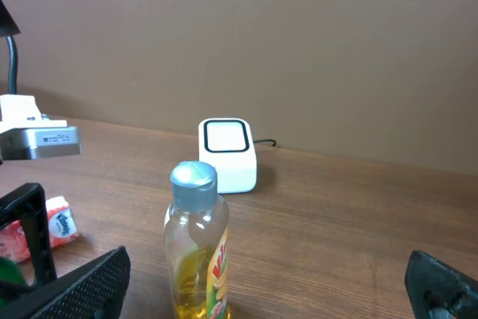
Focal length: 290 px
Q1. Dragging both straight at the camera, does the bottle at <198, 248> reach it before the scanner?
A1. yes

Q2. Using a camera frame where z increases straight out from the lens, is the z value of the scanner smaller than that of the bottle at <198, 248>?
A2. no

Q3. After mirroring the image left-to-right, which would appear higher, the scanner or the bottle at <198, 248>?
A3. the scanner

